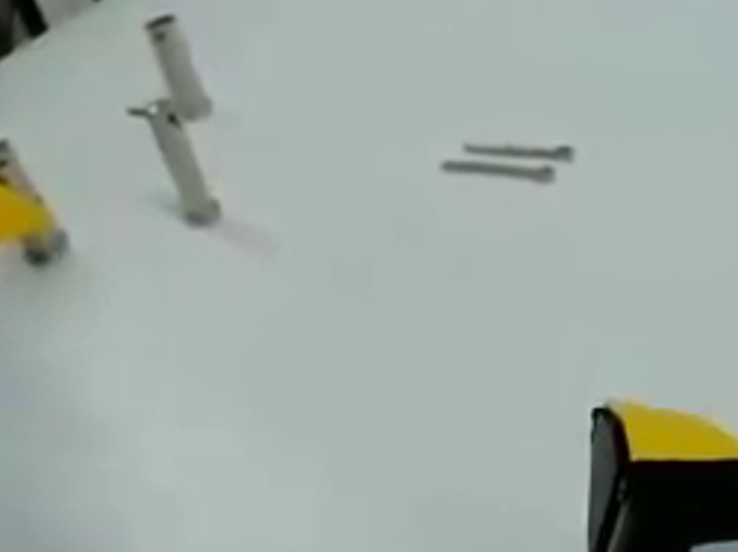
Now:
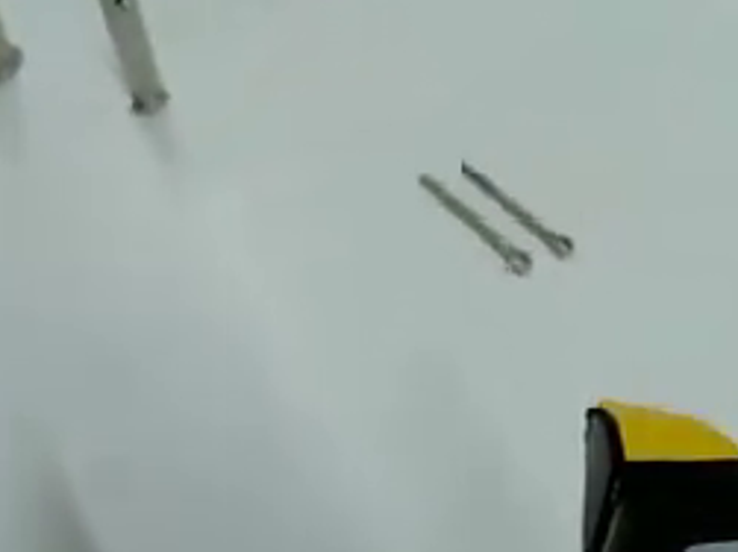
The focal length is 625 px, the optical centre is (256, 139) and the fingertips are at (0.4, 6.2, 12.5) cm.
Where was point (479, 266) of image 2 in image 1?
[513, 192]
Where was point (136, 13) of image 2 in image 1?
[184, 131]
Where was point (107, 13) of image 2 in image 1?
[159, 137]
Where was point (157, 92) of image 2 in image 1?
[210, 203]
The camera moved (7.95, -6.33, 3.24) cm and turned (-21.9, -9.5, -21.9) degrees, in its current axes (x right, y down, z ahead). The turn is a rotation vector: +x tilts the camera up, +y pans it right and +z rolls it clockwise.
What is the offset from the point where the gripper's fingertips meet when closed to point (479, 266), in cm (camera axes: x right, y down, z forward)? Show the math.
Match in image 1: (513, 192)
Lens distortion: significant, but it mostly cancels in the depth
Without the rotation = (513, 192) rotated by (21.9, 9.5, 21.9) degrees = (651, 73)
Parallax in y = 73 - 266 = -193 px
Pixels from centre = 73 - 139 = -66 px
Depth = (focal length * move down - pixels from centre * move ahead) / parallax = (625 * (-6.33) - (-66) * 3.24) / (-193) = (-3956.25 - (-213.84)) / (-193) = -3742.41 / (-193) = 19.4 cm
Right of the camera: about 7.3 cm
Down from the camera: about 4.2 cm
From the fingertips = (right, down, depth) - fingertips = (7.3, 4.2, 19.4) - (0.4, 6.2, 12.5) = (6.9, -2.0, 6.9) cm
Between the fingers? no
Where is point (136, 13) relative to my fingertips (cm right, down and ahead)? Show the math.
Match in image 1: (184, 131)
Lens distortion: small
Without the rotation = (184, 131) rotated by (21.9, 9.5, 21.9) degrees = (342, -124)
Parallax in x = 342 - 136 = 206 px
Pixels from centre = 342 - 256 = 86 px
Depth = (focal length * move right - pixels from centre * move ahead) / parallax = (625 * 7.95 - 86 * 3.24) / 206 = (4968.75 - 278.64) / 206 = 4690.11 / 206 = 22.8 cm
Right of the camera: about -4.5 cm
Down from the camera: about -4.7 cm
From the fingertips = (right, down, depth) - fingertips = (-4.5, -4.7, 22.8) - (0.4, 6.2, 12.5) = (-4.9, -10.9, 10.3) cm
Between the fingers? no
